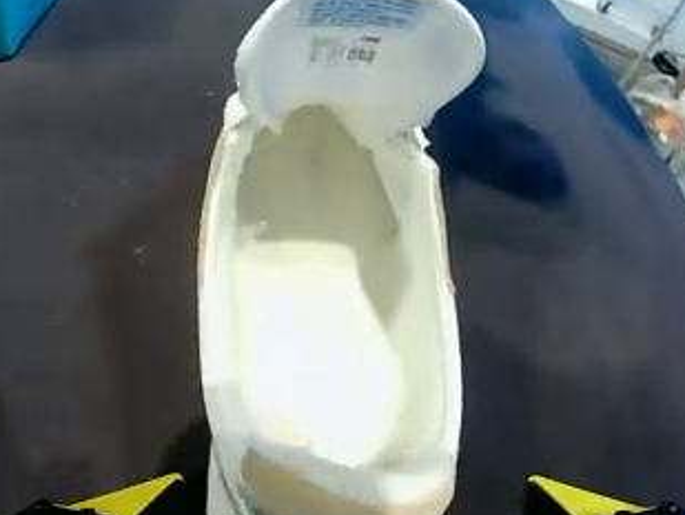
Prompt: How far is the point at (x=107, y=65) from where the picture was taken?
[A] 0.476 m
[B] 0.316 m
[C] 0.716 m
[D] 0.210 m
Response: B

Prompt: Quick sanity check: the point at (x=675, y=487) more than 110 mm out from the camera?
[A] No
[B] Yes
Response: B

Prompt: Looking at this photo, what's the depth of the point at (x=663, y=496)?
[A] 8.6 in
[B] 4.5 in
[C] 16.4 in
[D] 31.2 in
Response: A

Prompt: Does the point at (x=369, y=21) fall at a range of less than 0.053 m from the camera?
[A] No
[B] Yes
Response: A

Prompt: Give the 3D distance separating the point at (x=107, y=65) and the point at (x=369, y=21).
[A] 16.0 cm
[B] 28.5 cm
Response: B

